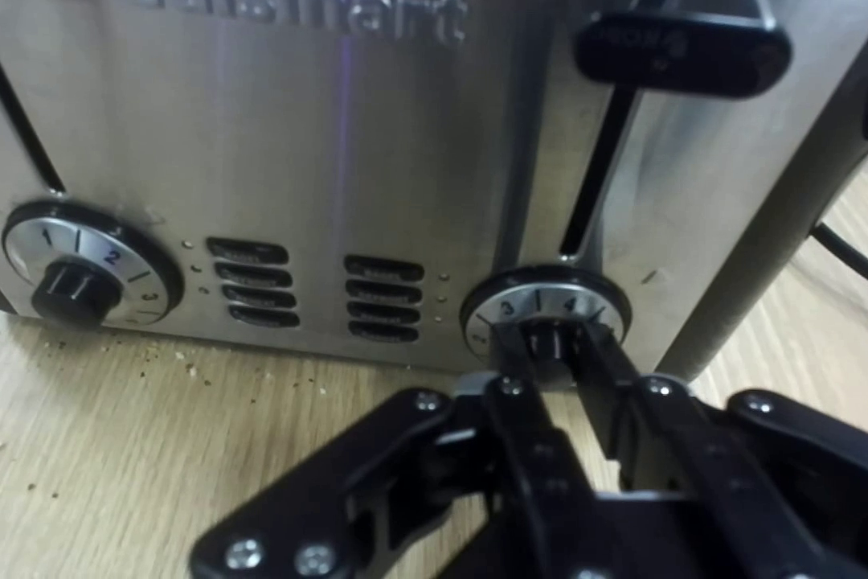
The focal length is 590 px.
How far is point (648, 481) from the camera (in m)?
0.118
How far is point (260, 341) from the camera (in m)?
0.206
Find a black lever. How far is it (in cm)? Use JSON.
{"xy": [682, 55], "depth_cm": 8.8}
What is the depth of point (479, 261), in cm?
16.2
